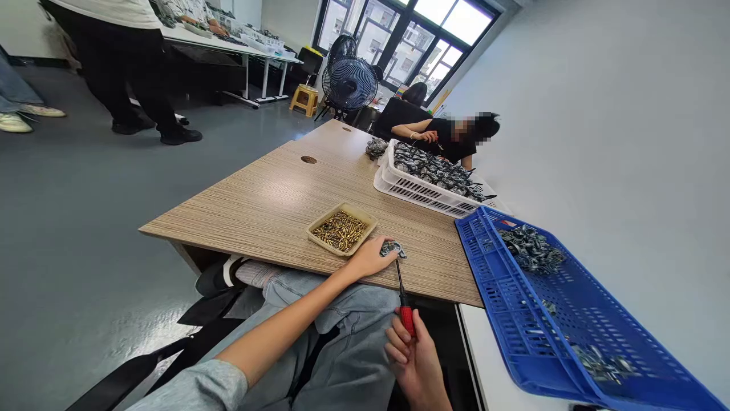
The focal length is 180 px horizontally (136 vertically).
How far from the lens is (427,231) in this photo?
647 millimetres

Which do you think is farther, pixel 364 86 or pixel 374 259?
pixel 364 86

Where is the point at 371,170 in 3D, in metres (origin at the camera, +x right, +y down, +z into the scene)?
(0.011, -0.204, 0.828)

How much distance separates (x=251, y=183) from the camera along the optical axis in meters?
0.477

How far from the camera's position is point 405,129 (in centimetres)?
129.6

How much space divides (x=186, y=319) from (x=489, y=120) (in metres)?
1.954

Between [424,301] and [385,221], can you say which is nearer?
[385,221]

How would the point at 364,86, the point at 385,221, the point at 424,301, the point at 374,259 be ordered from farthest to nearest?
the point at 364,86, the point at 424,301, the point at 385,221, the point at 374,259

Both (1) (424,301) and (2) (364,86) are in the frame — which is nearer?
(1) (424,301)

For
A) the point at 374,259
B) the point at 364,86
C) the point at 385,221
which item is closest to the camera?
the point at 374,259

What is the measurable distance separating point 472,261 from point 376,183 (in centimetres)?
49.7

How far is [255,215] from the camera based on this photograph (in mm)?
412

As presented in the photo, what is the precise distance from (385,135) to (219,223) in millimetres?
1973

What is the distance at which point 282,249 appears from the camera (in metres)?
0.378

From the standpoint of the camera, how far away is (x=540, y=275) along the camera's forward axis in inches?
28.41

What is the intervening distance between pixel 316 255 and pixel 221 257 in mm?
332

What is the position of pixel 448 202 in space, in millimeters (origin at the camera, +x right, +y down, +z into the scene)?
(326, -12, 733)

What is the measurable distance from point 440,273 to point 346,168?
1.975 ft

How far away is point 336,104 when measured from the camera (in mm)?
1559

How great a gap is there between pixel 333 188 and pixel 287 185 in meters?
0.144

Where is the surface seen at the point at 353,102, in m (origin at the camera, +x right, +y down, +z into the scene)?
(-0.134, -1.188, 1.591)

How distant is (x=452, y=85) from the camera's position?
3586 millimetres

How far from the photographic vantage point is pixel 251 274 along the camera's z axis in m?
0.507
